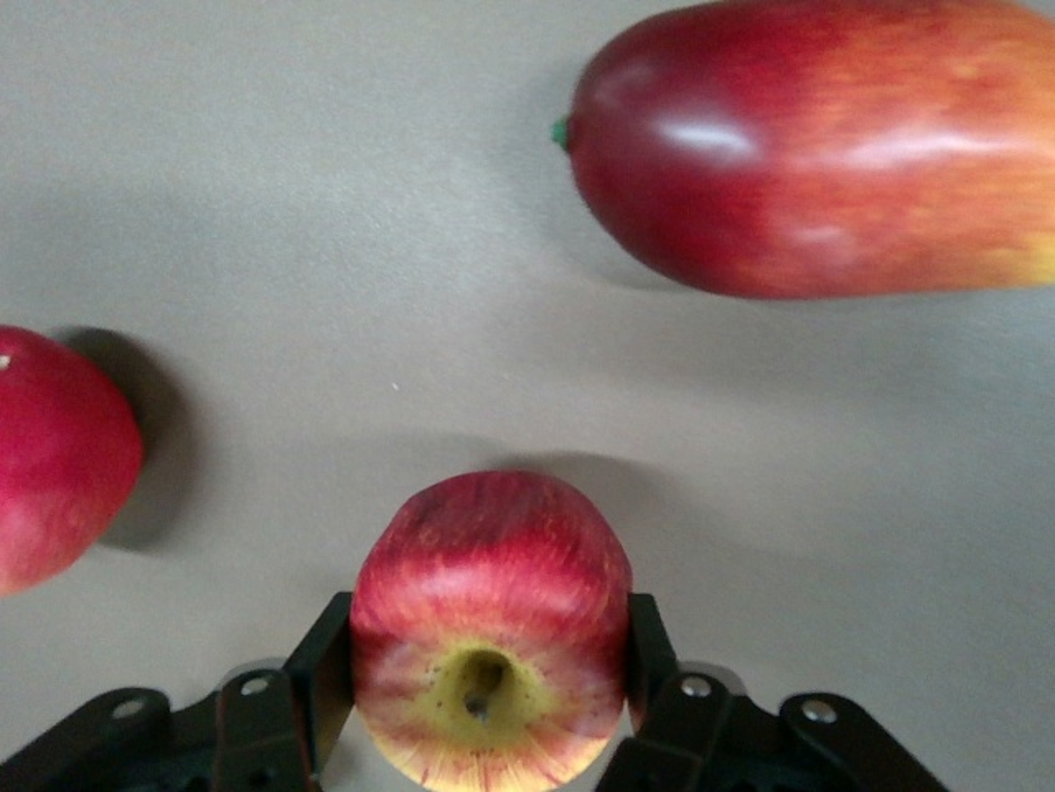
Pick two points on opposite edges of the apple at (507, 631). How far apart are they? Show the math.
Real size ≈ 6.0 cm
Edge pixels: (351, 631), (627, 631)
Size in the image = 627 - 351 = 276 px
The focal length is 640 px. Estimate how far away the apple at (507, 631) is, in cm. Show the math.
Distance from the camera = focal length * real size / size in the image = 640 * 6.0 / 276 = 13.9 cm
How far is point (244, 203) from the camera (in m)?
0.197
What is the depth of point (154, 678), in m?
0.242
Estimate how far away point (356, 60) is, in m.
0.184
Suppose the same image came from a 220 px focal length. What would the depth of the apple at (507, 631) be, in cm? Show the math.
Distance from the camera = focal length * real size / size in the image = 220 * 6.0 / 276 = 4.8 cm
